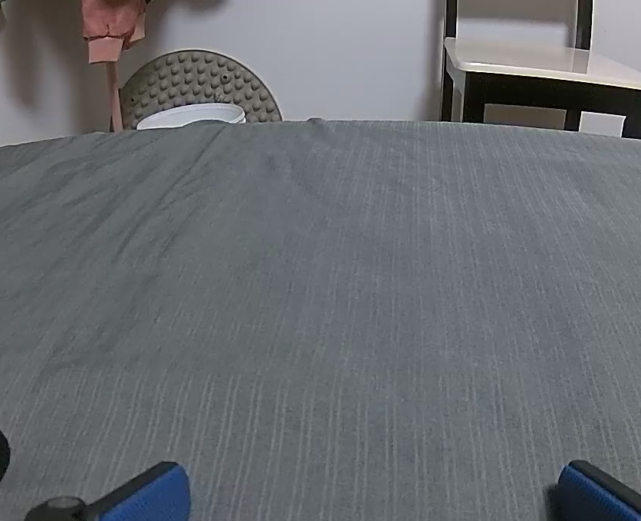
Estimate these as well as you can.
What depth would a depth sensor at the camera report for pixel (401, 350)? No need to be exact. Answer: The distance from the camera to pixel (401, 350) is 0.19 m.
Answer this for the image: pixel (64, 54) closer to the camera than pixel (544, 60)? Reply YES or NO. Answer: NO
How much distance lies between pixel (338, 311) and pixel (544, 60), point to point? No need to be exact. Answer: The real-world distance between pixel (338, 311) and pixel (544, 60) is approximately 1.03 m.
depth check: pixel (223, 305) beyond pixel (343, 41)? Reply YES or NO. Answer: NO
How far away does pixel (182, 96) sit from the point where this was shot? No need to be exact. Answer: From the viewpoint of this photo, pixel (182, 96) is 1.49 m away.
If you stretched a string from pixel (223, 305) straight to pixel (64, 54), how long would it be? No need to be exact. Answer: The 3D distance between pixel (223, 305) and pixel (64, 54) comes to 1.45 m.
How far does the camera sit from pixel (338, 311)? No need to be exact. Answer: From the lens, pixel (338, 311) is about 0.21 m away.
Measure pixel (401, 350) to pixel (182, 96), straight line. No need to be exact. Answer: distance from pixel (401, 350) to pixel (182, 96) is roughly 1.44 m
